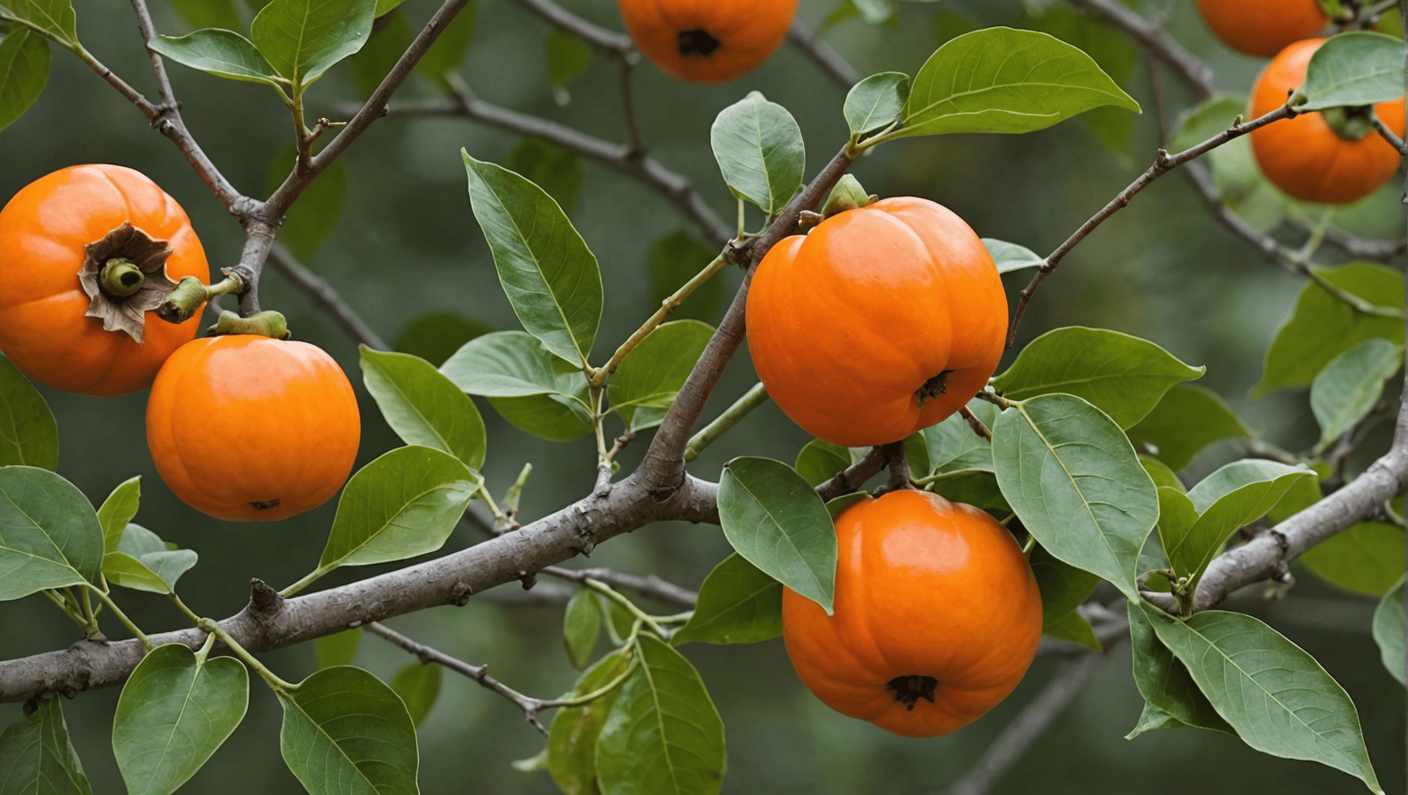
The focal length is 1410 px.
How wide is the persimmon with dried calyx near column 918, row 617, so I know how far to open the claw, in millimetres? Reply in plain English.
The persimmon with dried calyx near column 918, row 617: about 70 mm.

Checking: how far is the green leaf near column 1005, row 85 from my camera right now, in millimetres? Reply in plain English.
The camera is 378 mm from the green leaf near column 1005, row 85.

The persimmon fruit near column 876, row 321: how wide, in millimetres? Reply in plain English.
roughly 67 mm

Which is physically bigger? the leaf stem near column 656, row 319 or the thin twig near column 1128, row 194
Reply in plain English.
The thin twig, I'd say.

